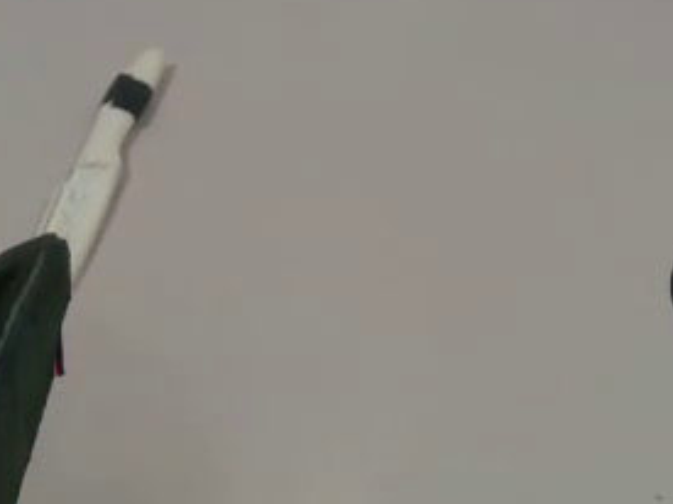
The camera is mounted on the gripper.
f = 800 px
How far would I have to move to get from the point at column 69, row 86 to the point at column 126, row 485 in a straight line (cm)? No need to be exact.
24 cm.
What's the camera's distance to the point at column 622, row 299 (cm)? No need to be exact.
35 cm.
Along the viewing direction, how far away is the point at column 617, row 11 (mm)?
481 mm.
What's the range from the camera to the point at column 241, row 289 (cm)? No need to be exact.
35 cm.
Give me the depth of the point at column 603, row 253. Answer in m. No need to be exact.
0.36 m.
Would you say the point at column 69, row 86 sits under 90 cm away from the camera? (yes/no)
Yes.
